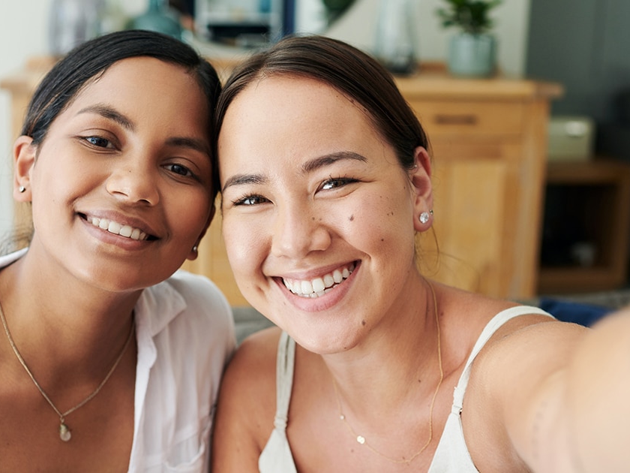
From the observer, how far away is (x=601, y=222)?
4.88 meters

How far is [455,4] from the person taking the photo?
3717mm

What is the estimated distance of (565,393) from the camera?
69 cm

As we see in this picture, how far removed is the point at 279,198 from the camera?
1.17 m

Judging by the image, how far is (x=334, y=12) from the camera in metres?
4.00

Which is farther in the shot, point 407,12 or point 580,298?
point 407,12

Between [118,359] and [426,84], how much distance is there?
236 centimetres

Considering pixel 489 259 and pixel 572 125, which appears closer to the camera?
pixel 489 259

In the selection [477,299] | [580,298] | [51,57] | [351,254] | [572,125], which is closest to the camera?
[351,254]

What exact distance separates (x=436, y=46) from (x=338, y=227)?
3.14 metres

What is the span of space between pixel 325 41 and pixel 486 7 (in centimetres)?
259

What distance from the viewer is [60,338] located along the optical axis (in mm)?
1379

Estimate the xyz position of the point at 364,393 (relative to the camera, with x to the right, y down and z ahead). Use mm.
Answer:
(84, 267, 1374)

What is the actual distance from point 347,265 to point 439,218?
251 centimetres

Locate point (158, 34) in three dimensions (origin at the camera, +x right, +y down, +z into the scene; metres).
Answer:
(-0.27, -0.34, 1.37)

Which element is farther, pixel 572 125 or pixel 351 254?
pixel 572 125

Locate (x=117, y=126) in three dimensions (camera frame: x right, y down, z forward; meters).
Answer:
(-0.31, -0.17, 1.25)

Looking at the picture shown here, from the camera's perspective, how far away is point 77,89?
1308mm

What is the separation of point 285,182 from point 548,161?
12.5ft

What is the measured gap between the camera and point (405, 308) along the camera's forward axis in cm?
133

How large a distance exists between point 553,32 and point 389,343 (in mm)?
4400

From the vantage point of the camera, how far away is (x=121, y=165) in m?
1.24

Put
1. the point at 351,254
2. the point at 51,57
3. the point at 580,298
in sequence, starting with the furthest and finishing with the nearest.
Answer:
the point at 51,57 > the point at 580,298 > the point at 351,254
